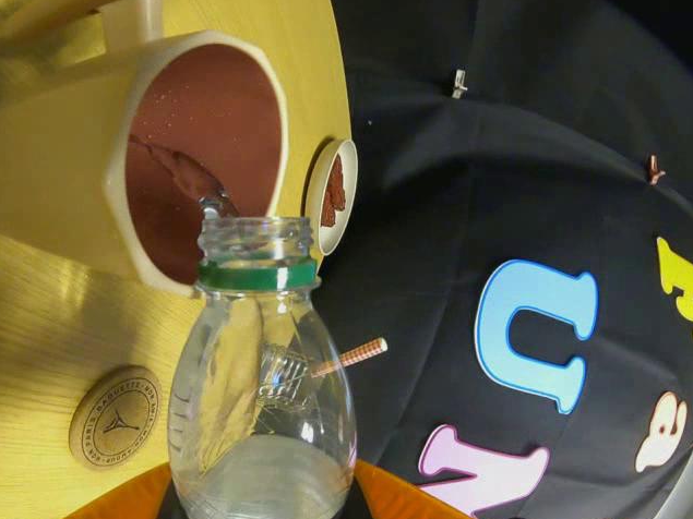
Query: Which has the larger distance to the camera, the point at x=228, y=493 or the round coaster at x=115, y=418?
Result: round coaster at x=115, y=418
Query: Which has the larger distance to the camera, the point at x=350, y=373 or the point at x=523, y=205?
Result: point at x=523, y=205
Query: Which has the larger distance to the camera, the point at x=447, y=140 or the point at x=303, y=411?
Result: point at x=447, y=140
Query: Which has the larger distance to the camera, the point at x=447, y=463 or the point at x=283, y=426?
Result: point at x=447, y=463
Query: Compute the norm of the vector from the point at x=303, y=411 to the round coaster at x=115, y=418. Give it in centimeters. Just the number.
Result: 21.9
